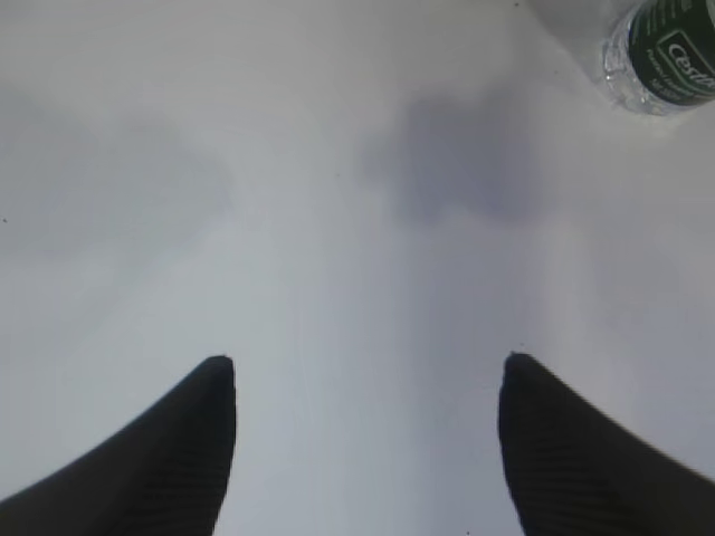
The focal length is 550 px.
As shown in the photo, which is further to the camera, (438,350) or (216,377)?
(438,350)

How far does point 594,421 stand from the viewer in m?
0.09

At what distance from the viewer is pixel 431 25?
0.29 m

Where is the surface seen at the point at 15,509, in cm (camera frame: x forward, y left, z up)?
(6.6, 4.1, -3.1)

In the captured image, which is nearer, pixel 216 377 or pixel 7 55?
pixel 216 377

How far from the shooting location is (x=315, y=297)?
28.0cm

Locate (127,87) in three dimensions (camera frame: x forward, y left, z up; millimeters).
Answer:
(274, 114, 80)

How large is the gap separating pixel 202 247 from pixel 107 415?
0.308ft

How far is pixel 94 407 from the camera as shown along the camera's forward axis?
0.888 ft

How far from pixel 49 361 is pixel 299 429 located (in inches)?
4.97

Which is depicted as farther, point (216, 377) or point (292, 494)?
point (292, 494)

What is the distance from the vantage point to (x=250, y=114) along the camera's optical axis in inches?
10.98

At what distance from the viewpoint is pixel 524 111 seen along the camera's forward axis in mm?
290

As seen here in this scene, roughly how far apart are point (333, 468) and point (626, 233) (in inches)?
7.70

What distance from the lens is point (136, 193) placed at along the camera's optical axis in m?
0.27

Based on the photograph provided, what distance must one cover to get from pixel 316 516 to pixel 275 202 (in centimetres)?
16.0

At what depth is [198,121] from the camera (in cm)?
27.7

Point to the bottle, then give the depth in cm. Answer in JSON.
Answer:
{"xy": [666, 50], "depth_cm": 24.3}
